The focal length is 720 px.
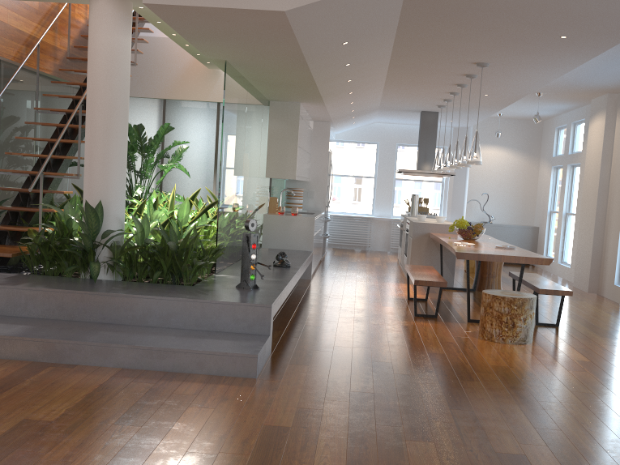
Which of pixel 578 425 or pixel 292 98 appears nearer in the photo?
pixel 578 425

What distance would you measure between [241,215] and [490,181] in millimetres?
7251

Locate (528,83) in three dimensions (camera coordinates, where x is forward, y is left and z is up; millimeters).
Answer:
(8078, -2459, 1678)

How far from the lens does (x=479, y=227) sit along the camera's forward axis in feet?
27.6

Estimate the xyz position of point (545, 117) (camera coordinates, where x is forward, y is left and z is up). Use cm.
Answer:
(1281, -420, 206)

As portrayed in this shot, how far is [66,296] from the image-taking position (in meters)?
5.15

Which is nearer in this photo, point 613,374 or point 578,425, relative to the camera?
point 578,425

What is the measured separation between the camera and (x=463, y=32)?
5816 millimetres

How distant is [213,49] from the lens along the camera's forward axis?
5.91m

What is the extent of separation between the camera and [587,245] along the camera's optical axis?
992 cm

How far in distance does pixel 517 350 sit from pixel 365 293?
285cm

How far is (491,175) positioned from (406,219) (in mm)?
3498

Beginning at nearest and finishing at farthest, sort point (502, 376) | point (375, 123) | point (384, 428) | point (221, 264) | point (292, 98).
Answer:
point (384, 428), point (502, 376), point (221, 264), point (292, 98), point (375, 123)

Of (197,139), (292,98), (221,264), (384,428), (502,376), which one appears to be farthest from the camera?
(197,139)

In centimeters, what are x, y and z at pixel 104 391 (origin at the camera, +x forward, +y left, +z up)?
(403, 115, -89)

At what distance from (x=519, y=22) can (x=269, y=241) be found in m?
4.85

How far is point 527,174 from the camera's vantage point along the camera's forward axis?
44.5 ft

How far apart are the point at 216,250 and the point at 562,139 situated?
8.26 meters

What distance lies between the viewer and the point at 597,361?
553cm

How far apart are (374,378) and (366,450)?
1298mm

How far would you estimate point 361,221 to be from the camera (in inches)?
562

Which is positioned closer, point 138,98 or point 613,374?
point 613,374

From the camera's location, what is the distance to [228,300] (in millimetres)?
5140
